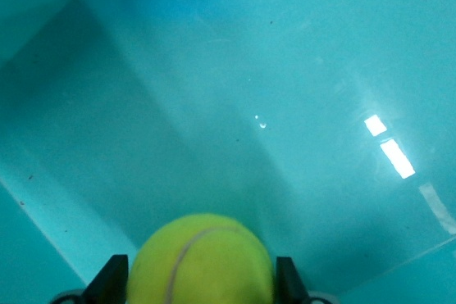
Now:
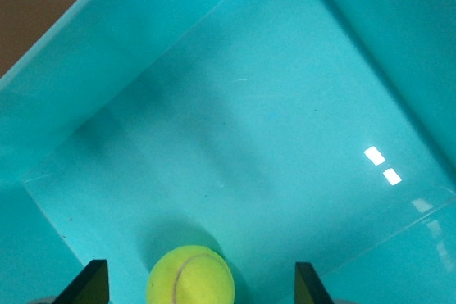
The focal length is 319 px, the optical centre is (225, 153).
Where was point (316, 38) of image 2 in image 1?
out of view
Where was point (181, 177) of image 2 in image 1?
[199, 110]
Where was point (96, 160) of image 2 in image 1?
[64, 84]
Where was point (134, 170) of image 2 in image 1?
[123, 101]
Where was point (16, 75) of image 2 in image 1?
out of view
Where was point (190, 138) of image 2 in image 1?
[215, 45]
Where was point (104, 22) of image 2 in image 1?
out of view
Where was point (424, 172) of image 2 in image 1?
out of view
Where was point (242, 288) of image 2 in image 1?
hidden
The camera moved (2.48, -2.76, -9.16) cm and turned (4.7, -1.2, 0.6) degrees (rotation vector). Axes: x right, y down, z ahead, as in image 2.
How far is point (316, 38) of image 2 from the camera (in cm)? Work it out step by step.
Match in image 1: out of view, so can't triangulate
Depth by eye ≈ 22.3 cm
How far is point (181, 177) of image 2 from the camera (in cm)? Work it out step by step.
Match in image 1: (199, 110)
Lens distortion: small
Without the rotation = (199, 110) rotated by (-4.7, 1.2, -0.6) degrees = (206, 137)
Shift in y = 137 − 177 = -40 px
Pixels from centre = 137 − 153 = -16 px
Depth = (focal length × move down − pixels from centre × move ahead) / shift = (319 × (-2.76) − (-16) × (-9.16)) / (-40) = (-880.44 − 146.56) / (-40) = -1027 / (-40) = 25.7 cm
